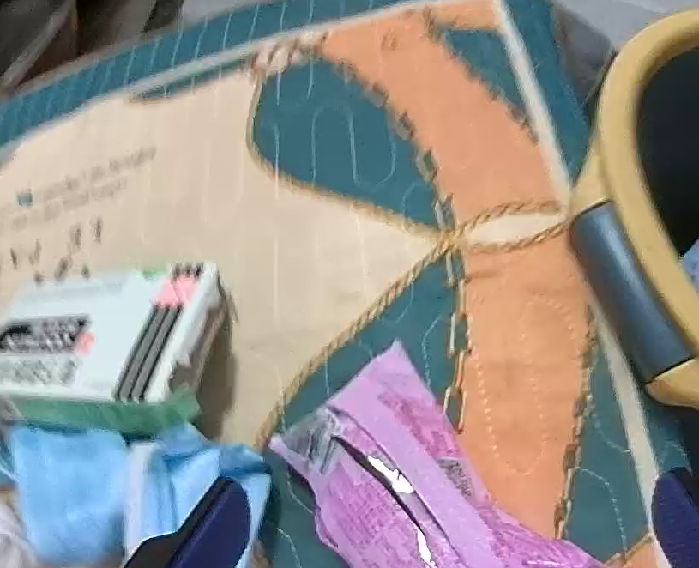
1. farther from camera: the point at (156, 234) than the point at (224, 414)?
Yes
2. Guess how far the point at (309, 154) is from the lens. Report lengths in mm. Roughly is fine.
Roughly 248 millimetres
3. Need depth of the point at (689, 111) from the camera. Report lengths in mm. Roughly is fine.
Roughly 245 millimetres
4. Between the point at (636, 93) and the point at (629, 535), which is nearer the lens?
The point at (629, 535)
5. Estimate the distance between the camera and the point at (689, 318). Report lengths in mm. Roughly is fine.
Roughly 141 millimetres
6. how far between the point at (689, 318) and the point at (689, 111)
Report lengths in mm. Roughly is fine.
Roughly 175 millimetres
